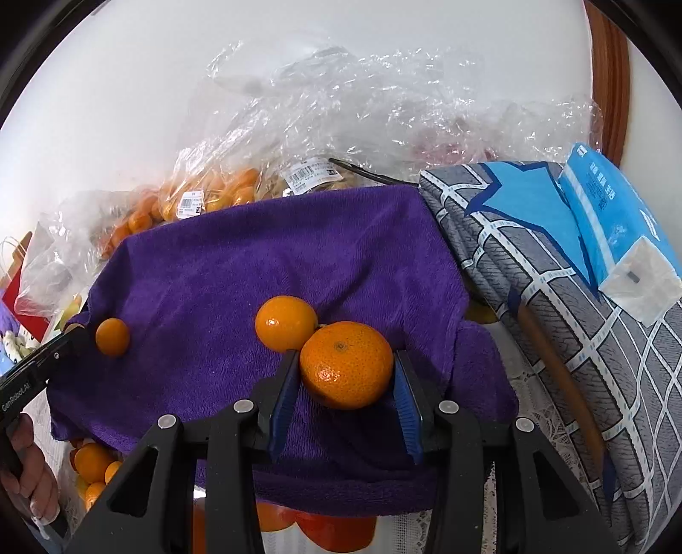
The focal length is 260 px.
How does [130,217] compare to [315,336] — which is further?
[130,217]

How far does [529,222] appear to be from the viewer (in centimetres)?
14.2

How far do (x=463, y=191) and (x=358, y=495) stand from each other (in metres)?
0.17

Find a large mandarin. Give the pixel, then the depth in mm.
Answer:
[346, 367], 98 mm

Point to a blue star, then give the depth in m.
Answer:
(536, 198), 0.161 m

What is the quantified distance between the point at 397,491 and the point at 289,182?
25.5 cm

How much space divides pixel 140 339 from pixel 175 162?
0.29 meters

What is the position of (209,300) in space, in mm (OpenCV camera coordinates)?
(-106, 8, 184)

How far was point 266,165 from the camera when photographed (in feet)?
0.87

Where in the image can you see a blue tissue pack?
(618, 239)

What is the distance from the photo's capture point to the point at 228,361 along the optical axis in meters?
0.15

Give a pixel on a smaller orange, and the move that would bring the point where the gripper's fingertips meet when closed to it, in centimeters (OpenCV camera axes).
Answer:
(287,323), offset (-3.1, -2.0, -0.1)

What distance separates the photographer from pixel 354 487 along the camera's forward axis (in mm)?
74

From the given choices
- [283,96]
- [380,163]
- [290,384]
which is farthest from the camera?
[283,96]

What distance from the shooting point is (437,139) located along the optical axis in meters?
0.25

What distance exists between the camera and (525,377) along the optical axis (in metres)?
0.12

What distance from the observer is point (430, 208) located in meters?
0.18

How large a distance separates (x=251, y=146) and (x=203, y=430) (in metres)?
0.31

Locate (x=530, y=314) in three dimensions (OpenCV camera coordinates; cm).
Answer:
(9.4, 1.2, 11.0)

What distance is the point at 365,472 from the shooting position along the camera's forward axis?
0.10 m

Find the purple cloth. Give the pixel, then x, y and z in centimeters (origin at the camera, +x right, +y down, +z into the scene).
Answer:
[256,264], at (-7.2, -2.0, 20.0)

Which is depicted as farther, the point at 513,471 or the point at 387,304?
the point at 387,304
